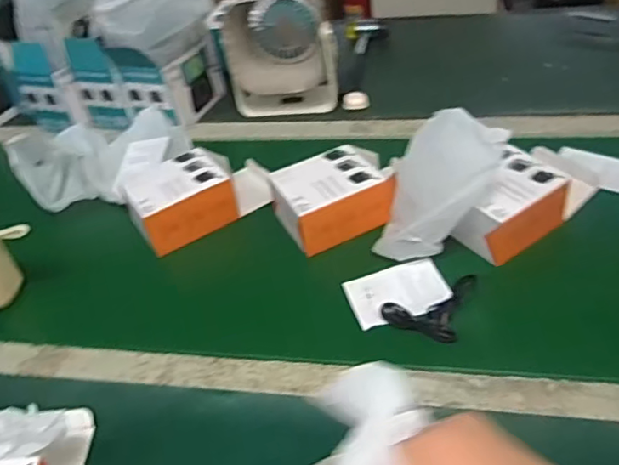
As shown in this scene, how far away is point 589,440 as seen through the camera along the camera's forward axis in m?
0.444

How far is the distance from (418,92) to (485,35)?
0.152 m

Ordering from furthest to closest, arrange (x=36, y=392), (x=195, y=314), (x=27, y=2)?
1. (x=27, y=2)
2. (x=195, y=314)
3. (x=36, y=392)

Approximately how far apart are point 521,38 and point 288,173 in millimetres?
565

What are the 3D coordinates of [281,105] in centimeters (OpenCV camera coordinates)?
(-4.4, -20.6, 93.1)

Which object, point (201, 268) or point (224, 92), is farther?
point (224, 92)

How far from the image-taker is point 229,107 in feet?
3.339

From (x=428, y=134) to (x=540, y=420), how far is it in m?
0.303

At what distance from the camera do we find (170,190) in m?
0.692

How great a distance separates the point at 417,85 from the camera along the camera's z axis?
1026mm

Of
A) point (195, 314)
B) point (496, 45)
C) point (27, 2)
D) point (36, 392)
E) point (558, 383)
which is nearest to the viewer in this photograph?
point (558, 383)

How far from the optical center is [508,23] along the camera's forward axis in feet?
3.284

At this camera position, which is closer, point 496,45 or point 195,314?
point 195,314

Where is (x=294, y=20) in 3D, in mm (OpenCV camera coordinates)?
(-25, -355, 952)

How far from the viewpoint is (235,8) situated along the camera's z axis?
0.875m

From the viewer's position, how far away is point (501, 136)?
1.804ft

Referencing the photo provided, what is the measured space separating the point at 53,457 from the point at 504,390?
0.379 metres

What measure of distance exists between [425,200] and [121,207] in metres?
0.412

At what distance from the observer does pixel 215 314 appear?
0.731 m

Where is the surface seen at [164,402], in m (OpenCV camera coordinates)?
(-0.131, 0.154, 0.534)

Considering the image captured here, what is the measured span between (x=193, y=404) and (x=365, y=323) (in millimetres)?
178

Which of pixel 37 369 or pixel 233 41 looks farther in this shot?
pixel 233 41

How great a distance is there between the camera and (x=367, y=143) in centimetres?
81.8
